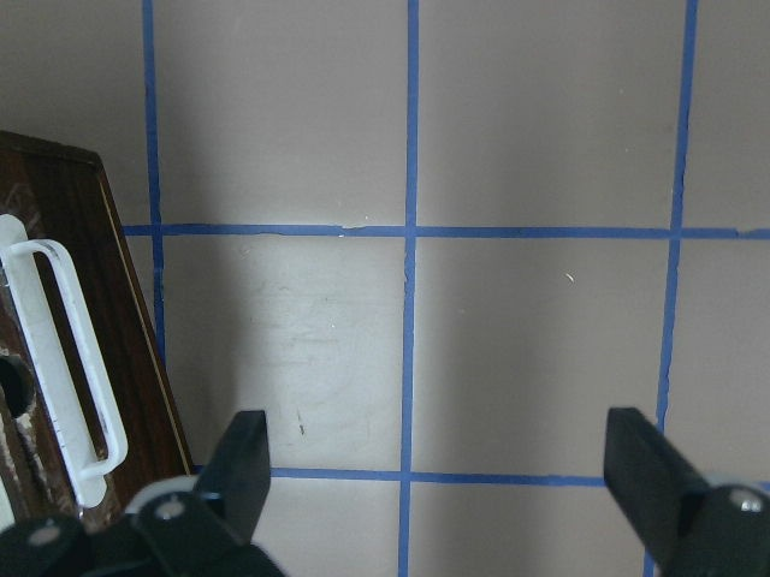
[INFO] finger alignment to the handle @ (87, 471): left by 219 millimeters, then down by 125 millimeters
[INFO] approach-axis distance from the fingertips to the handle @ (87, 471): 184 millimeters
